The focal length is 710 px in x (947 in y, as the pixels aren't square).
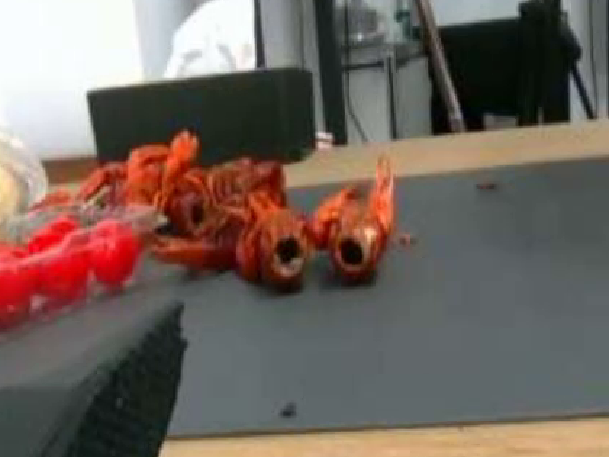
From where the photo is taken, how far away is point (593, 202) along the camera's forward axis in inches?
17.01

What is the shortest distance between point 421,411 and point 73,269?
22.9 cm

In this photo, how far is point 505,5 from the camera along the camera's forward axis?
2.698 m

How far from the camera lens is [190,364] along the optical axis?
0.294 meters

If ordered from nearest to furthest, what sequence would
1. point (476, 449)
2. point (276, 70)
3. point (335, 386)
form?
point (476, 449) < point (335, 386) < point (276, 70)

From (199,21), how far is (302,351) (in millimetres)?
596

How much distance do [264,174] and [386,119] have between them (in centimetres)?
142.2

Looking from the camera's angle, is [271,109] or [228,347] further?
[271,109]

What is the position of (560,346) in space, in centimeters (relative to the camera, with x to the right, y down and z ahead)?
(9.6, 3.3, 25.1)

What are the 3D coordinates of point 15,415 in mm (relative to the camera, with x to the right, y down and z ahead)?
(-36, 18, 94)

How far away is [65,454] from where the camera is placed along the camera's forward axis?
0.088 metres

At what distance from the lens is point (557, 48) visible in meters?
2.004

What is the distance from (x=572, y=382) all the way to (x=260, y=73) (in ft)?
1.929

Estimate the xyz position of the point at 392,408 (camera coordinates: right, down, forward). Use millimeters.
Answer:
(30, 45, 231)

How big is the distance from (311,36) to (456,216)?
1.007 metres

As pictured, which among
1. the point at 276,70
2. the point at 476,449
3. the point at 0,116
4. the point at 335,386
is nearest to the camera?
the point at 476,449

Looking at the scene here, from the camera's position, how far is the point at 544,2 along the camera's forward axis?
77.57 inches

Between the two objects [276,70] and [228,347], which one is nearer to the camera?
[228,347]

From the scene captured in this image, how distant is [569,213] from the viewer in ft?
1.352

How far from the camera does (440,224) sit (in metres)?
0.436

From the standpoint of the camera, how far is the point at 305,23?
1.374 m

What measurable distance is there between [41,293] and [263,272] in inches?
4.43

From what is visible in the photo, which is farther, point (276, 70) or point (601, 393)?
point (276, 70)
